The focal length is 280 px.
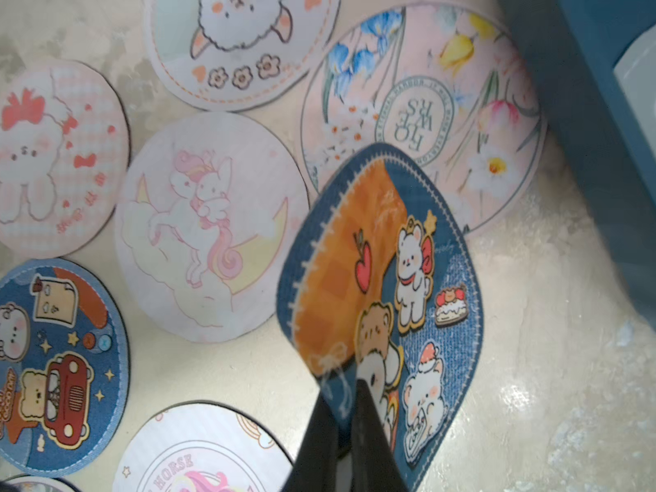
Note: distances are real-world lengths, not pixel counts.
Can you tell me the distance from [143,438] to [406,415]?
0.770 feet

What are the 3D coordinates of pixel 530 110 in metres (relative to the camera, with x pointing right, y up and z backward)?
(0.143, 0.089, -0.186)

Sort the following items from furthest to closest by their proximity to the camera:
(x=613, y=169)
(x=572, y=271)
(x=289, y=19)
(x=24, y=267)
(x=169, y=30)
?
1. (x=24, y=267)
2. (x=169, y=30)
3. (x=289, y=19)
4. (x=572, y=271)
5. (x=613, y=169)

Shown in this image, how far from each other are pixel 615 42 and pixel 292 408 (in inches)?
13.08

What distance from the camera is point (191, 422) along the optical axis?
23.6 cm

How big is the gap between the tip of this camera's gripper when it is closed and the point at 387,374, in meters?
0.03

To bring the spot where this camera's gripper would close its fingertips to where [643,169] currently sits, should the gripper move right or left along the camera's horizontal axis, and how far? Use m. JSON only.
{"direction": "right", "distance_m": 0.129}

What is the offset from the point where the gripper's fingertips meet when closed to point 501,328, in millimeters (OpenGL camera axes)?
(115, -3, -90)

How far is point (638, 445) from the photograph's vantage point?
0.16 metres

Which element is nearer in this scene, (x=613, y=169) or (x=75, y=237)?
(x=613, y=169)

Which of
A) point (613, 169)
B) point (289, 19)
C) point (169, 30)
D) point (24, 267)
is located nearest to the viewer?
point (613, 169)

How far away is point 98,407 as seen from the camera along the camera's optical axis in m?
0.26

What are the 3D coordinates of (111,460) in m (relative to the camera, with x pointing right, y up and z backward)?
(-0.187, -0.174, -0.253)

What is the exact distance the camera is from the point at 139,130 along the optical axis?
26.1cm

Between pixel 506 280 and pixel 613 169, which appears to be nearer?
pixel 613 169

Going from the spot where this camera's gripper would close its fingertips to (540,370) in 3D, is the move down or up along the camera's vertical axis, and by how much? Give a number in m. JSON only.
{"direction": "down", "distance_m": 0.028}

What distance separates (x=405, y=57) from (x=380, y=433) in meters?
0.23

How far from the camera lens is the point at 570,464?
0.565 ft

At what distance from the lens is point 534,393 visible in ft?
0.59

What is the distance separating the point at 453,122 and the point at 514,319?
0.14 meters

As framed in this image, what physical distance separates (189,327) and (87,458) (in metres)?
0.15

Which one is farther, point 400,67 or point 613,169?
point 400,67

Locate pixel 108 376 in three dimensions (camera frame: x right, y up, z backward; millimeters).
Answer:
(-191, -107, -255)

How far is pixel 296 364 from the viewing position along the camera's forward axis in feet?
0.72

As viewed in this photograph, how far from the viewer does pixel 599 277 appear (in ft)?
0.57

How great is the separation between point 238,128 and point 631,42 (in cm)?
28.7

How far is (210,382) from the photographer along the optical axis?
23.5 cm
